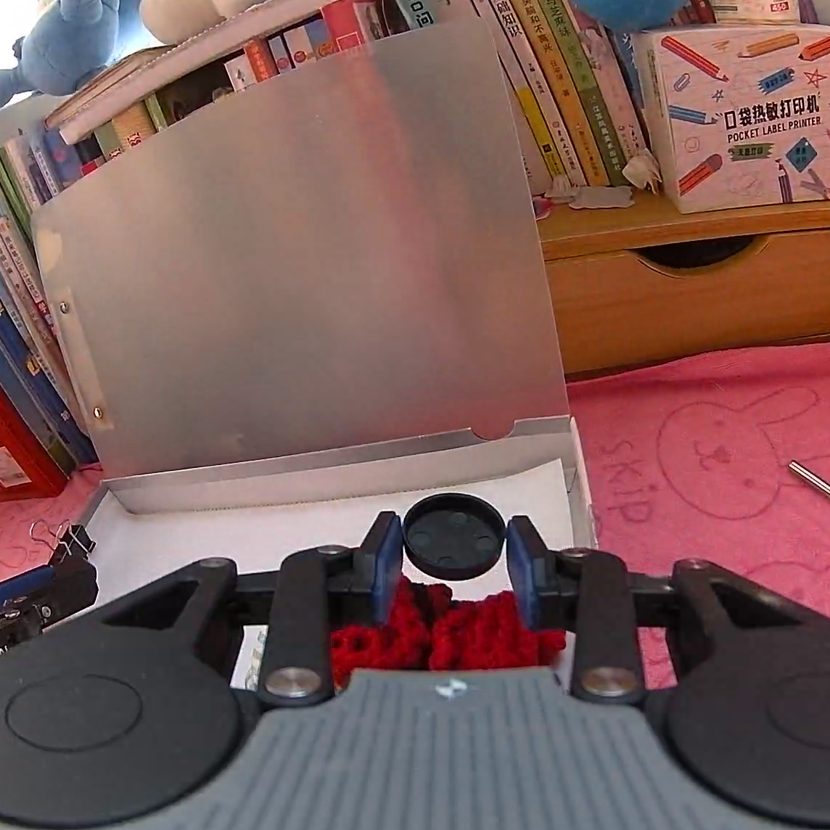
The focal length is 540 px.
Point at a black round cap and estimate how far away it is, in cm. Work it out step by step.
Location: (453, 535)
Edges: (454, 492), (454, 581)
Size in pixels = 581 - 492 = 89 px
True size: about 2.2 cm
Distance from the camera = focal length * true size / size in pixels = 540 * 2.2 / 89 = 13.3 cm
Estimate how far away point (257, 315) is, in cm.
27.1
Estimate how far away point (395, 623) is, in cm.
15.8
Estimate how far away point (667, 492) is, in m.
0.235
